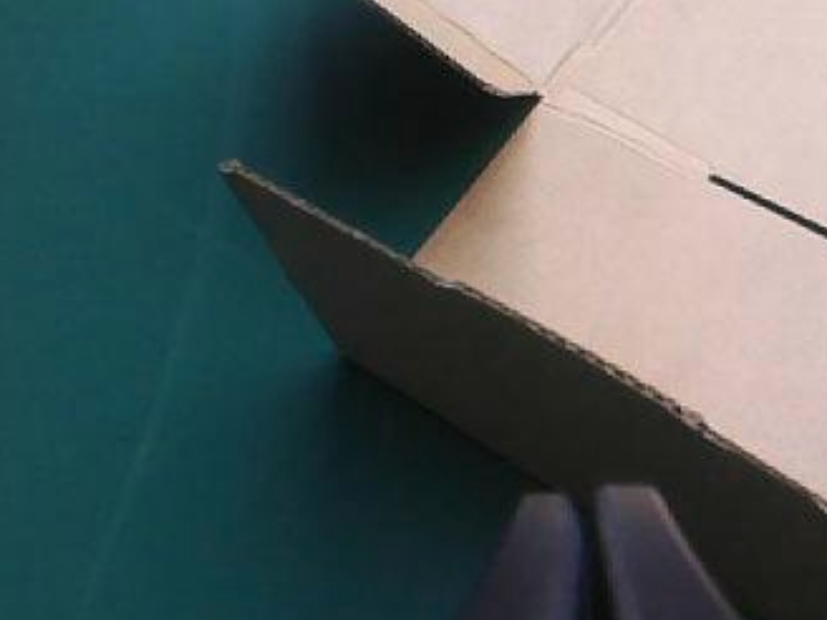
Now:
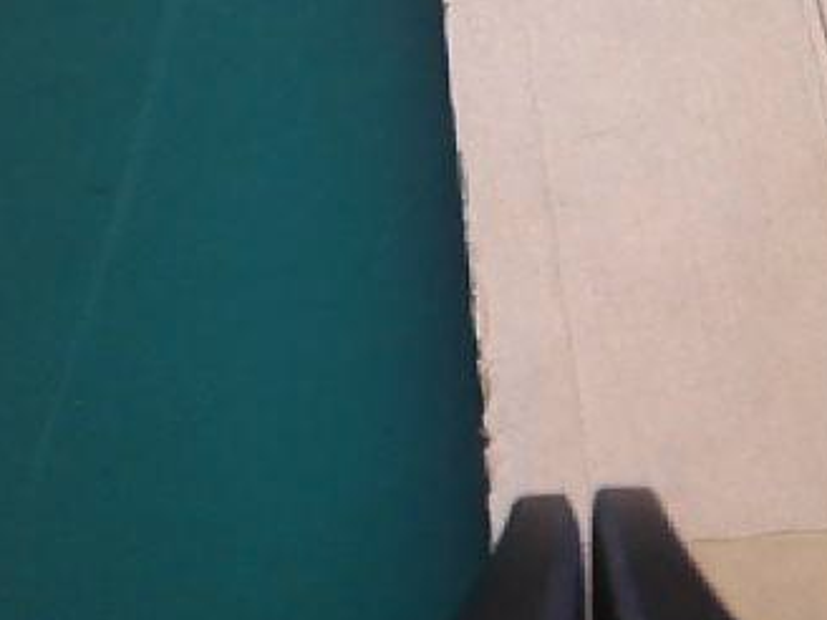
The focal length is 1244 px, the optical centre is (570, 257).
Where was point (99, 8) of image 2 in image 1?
[130, 266]
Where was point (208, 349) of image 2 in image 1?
[217, 598]
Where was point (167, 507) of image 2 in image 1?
out of view
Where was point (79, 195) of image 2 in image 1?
[101, 444]
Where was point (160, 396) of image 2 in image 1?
out of view
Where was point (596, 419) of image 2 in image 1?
out of view
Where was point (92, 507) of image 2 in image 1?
out of view
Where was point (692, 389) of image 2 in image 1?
out of view
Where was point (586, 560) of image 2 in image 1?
on the gripper
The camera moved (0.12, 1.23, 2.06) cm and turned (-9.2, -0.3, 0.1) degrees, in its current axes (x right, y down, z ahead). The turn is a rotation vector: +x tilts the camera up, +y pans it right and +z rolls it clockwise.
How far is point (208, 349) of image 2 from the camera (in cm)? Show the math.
Same point in image 1: (217, 598)
Lens distortion: small
Without the rotation = (217, 598) rotated by (9.2, 0.3, -0.1) degrees = (235, 391)
Shift in y = 391 - 349 = 42 px
Pixels from centre = 391 - 257 = 134 px
Depth = (focal length · move down - pixels from centre · move ahead) / shift = (1244 · 1.23 - 134 · 2.06) / 42 = (1530.12 - 276.04) / 42 = 1254.08 / 42 = 29.9 cm
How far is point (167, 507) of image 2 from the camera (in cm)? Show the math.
Same point in image 1: out of view, so can't triangulate
Depth by eye ≈ 29.4 cm
